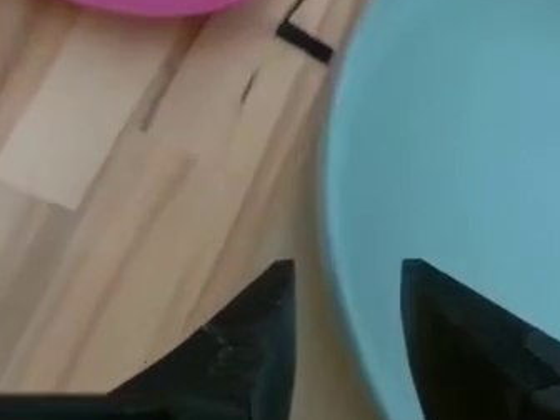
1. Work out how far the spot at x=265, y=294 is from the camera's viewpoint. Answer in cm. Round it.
Somewhere near 9 centimetres.
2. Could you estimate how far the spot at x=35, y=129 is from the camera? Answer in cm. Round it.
It's about 27 centimetres away.
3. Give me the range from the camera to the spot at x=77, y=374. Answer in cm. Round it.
Roughly 27 centimetres from the viewpoint.
